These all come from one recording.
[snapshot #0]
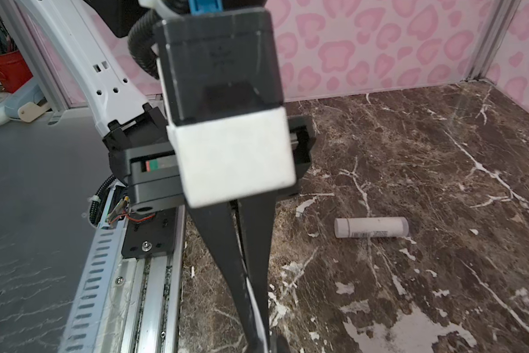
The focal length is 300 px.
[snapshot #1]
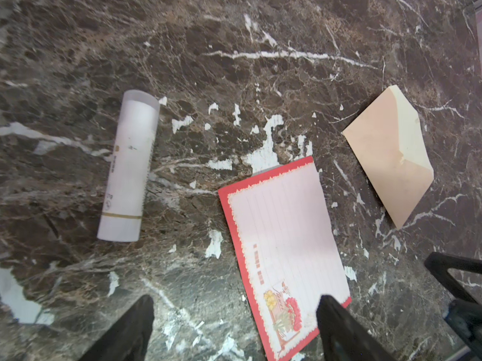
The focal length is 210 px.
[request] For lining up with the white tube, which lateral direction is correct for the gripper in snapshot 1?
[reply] left
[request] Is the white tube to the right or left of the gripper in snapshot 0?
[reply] right
